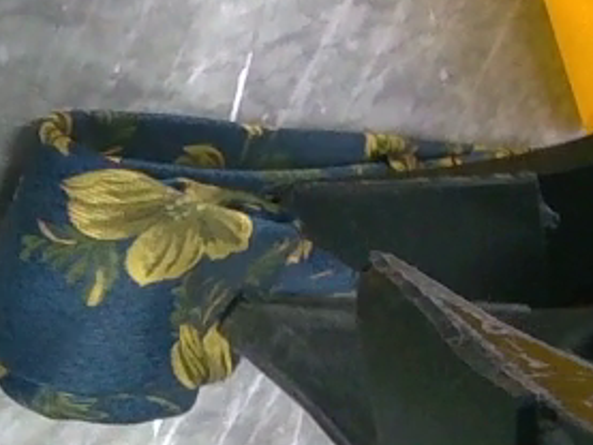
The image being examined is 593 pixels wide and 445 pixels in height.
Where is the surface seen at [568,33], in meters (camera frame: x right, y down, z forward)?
(0.111, -0.080, 0.404)

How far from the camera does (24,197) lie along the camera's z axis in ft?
0.619

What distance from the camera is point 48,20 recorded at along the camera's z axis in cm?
19.5

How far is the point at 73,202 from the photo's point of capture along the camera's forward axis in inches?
7.32

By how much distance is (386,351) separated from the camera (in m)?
0.133

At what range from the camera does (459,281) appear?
0.267 meters

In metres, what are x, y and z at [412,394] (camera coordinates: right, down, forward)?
(0.014, 0.021, 0.122)

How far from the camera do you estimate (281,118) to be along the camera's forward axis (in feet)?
0.913

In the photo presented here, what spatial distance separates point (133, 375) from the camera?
0.201m

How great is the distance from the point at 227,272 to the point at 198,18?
69 mm

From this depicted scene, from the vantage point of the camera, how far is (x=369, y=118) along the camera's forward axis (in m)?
0.318

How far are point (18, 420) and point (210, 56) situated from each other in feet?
0.348

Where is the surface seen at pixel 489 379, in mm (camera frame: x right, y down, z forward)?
(18, 15, 98)

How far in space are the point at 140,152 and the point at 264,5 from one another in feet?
0.194

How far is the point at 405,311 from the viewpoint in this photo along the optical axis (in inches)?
4.90

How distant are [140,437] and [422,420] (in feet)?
0.563
